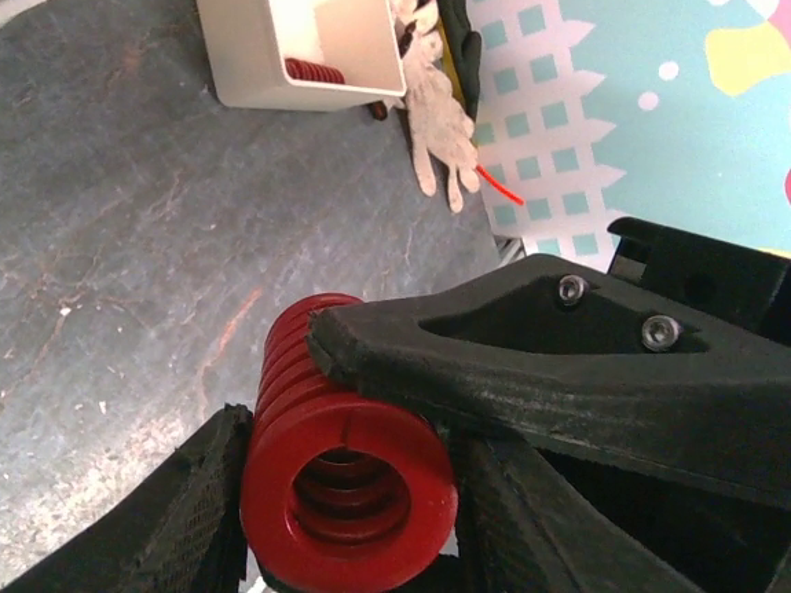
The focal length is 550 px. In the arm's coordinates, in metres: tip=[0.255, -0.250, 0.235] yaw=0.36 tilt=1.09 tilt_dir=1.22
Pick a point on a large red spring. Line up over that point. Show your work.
Large red spring: pixel (348, 496)
Where the gripper would land: (372, 474)
Gap right in the image ≈ -0.006 m
Gap up in the image ≈ -0.003 m
Image right, in the arm's axes = (cos(yaw), sin(yaw)) = (cos(0.36), sin(0.36)) = (0.936, 0.352)
Image up, in the arm's axes = (-sin(yaw), cos(yaw)) = (-0.352, 0.936)
Move = gap right · image right + gap up · image up = -0.006 · (0.936, 0.352) + (-0.003) · (-0.352, 0.936) = (-0.005, -0.005) m
New position = tip + move = (0.255, -0.250) + (-0.005, -0.005) = (0.250, -0.255) m
Distance to move = √((-0.005)² + (-0.005)²) = 0.007 m
Already lined up (within 0.02 m)? 0.007 < 0.02, so yes
